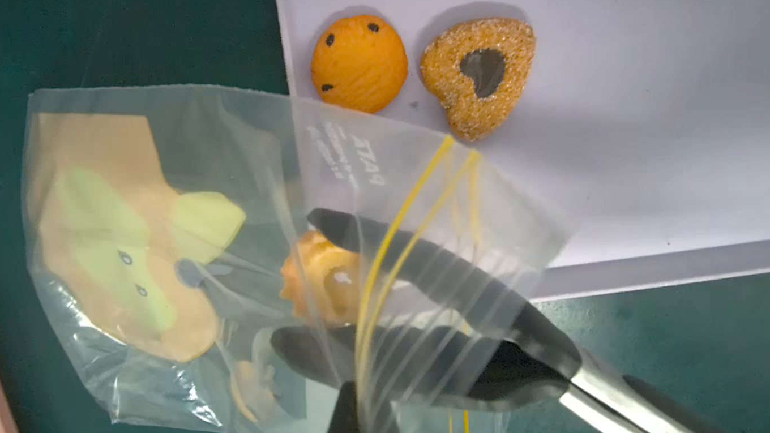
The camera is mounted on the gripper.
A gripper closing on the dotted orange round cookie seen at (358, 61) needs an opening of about 4.3 centimeters.
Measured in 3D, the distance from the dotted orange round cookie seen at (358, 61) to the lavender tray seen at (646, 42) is 13.7 centimeters.
